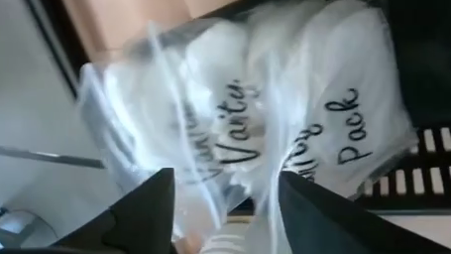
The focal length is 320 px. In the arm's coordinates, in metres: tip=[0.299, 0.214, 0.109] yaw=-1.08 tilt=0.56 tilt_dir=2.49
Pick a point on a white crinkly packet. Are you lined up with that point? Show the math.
White crinkly packet: pixel (275, 109)
Where the gripper would land: (258, 140)
Gap right in the image ≈ 0.005 m
Gap up in the image ≈ 0.016 m
Image right, in the arm's axes = (cos(yaw), sin(yaw)) = (cos(-1.08), sin(-1.08)) = (0.471, -0.882)
Image up, in the arm's axes = (-sin(yaw), cos(yaw)) = (0.882, 0.471)
Move = gap right × image right + gap up × image up = 0.005 × (0.471, -0.882) + 0.016 × (0.882, 0.471) = (0.016, 0.003) m
Target = tip + move = (0.299, 0.214) + (0.016, 0.003) = (0.315, 0.217) m
Distance to move = √(0.016² + 0.003²) = 0.016 m
Lined up (within 0.02 m)? 0.016 < 0.02, so yes
